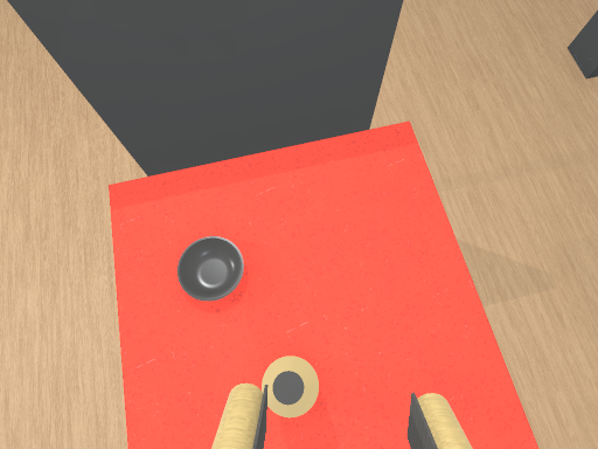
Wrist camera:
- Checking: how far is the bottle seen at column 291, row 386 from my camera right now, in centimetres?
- About 37.9 centimetres.
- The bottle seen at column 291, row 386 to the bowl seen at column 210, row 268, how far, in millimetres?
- About 264 millimetres.
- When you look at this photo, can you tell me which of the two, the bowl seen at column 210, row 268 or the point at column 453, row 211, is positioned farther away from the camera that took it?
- The point at column 453, row 211.
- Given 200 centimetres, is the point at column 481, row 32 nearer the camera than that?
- Yes.
